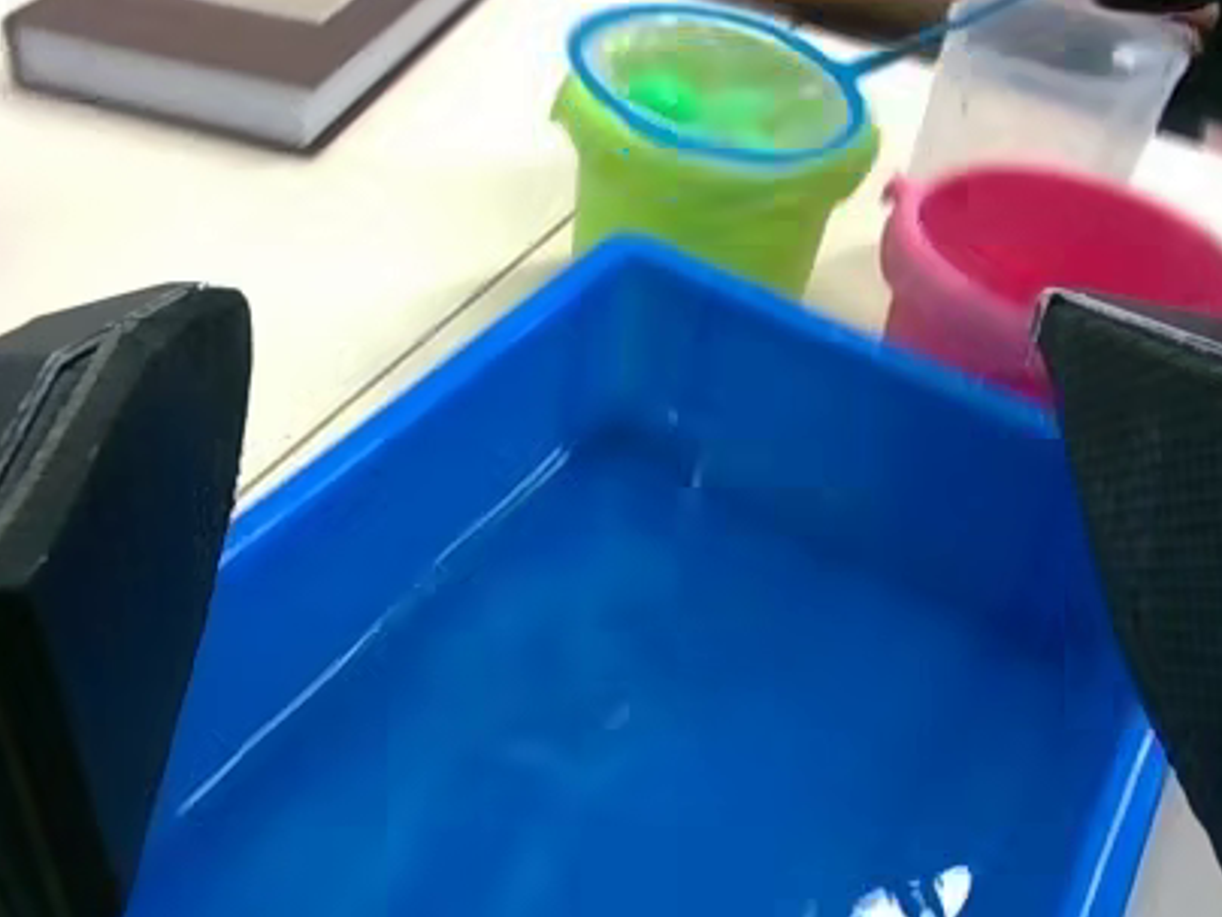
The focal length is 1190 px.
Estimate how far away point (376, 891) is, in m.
0.258
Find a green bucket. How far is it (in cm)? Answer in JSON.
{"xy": [739, 192], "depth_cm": 36.5}
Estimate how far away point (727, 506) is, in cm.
36.2
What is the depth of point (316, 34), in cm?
56.8
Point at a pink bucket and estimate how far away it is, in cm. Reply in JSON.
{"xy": [981, 240], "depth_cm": 38.6}
